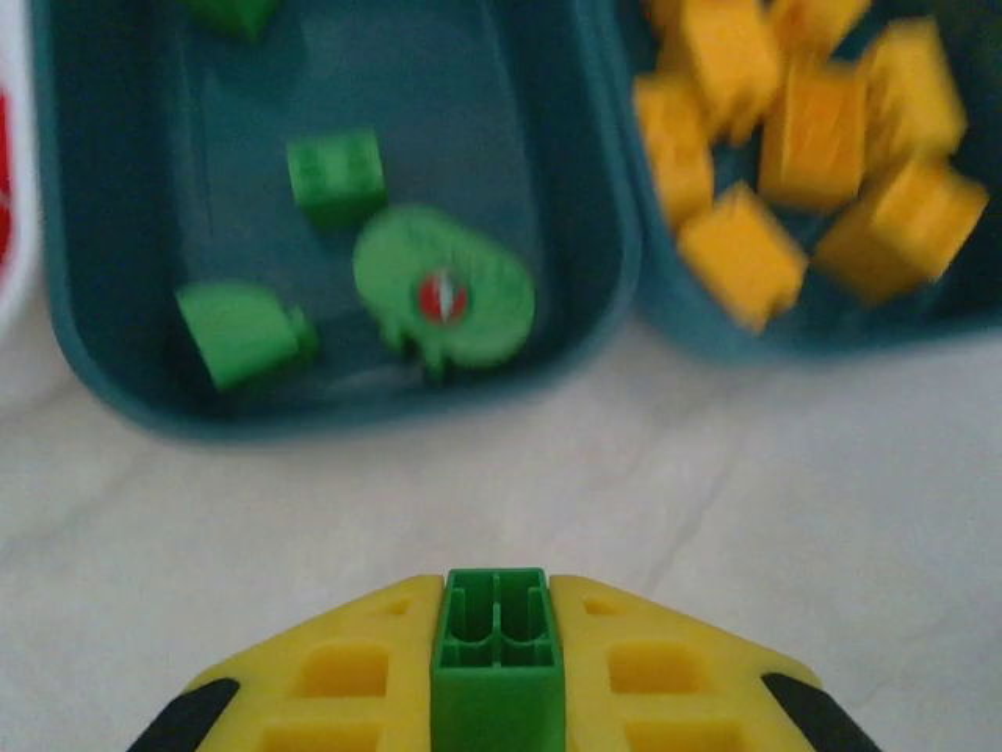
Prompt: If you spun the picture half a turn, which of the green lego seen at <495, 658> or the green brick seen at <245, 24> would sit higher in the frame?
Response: the green lego

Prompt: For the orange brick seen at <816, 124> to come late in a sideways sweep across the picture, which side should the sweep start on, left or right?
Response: left

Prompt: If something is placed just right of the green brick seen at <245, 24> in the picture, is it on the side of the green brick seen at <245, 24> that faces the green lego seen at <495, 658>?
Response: yes

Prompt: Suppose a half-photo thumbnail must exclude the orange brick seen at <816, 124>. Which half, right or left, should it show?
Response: left

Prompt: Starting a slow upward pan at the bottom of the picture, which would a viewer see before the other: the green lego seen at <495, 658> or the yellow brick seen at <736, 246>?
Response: the green lego

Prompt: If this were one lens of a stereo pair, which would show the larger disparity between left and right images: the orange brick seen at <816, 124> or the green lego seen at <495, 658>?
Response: the green lego

